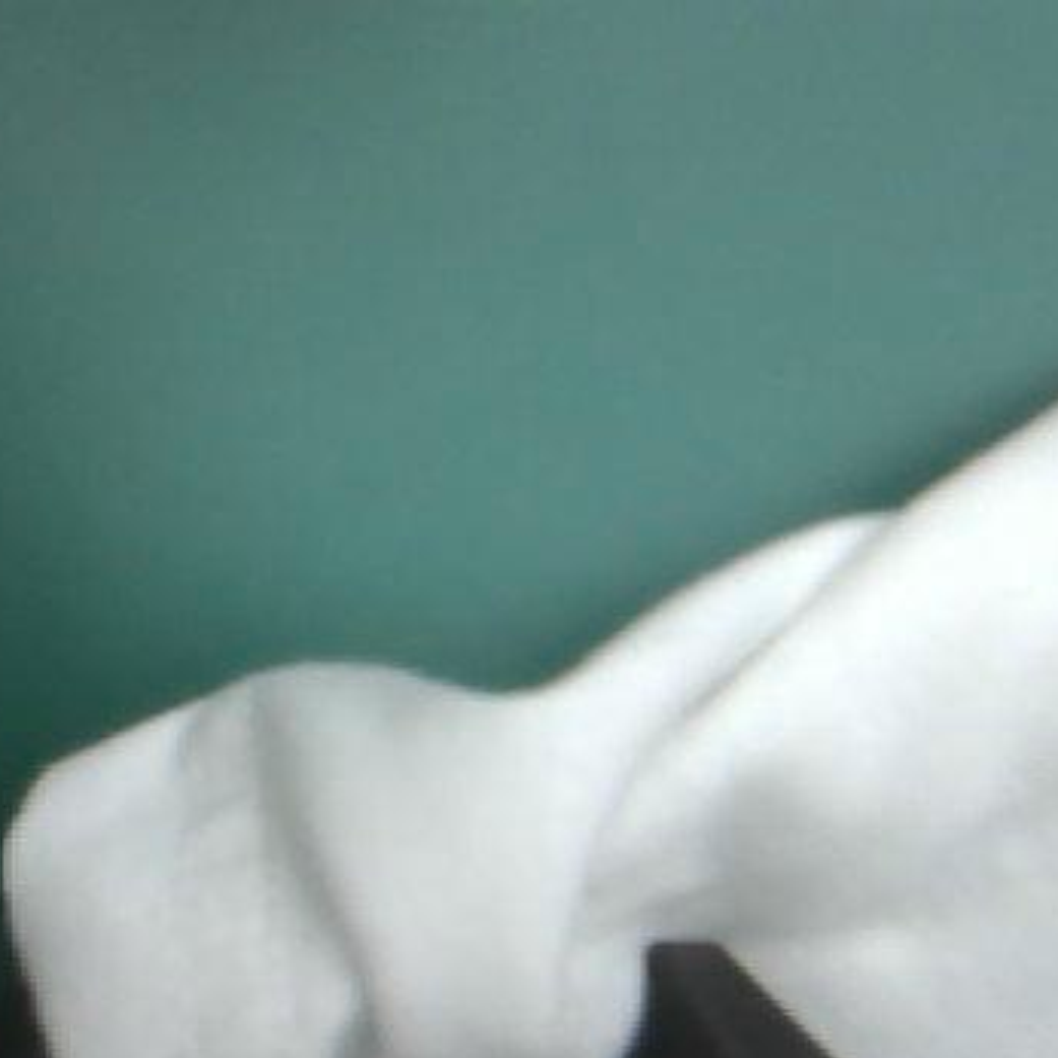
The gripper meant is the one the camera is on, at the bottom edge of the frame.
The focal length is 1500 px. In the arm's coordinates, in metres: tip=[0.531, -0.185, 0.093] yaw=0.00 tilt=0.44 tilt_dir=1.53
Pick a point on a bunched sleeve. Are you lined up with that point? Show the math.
Bunched sleeve: at (367, 1035)
Spot straight below the gripper: (400, 1052)
Gap right in the image ≈ -0.002 m
Gap up in the image ≈ 0.003 m
Image right, in the arm's axes = (cos(yaw), sin(yaw)) = (cos(0.00), sin(0.00)) = (1.000, 0.000)
Image up, in the arm's axes = (-sin(yaw), cos(yaw)) = (0.000, 1.000)
Move = gap right × image right + gap up × image up = -0.002 × (1.000, 0.000) + 0.003 × (0.000, 1.000) = (-0.002, 0.003) m
Goal = tip + move = (0.531, -0.185) + (-0.002, 0.003) = (0.529, -0.182) m
Distance to move = √((-0.002)² + 0.003²) = 0.004 m
Lined up (within 0.02 m)? 0.004 < 0.02, so yes
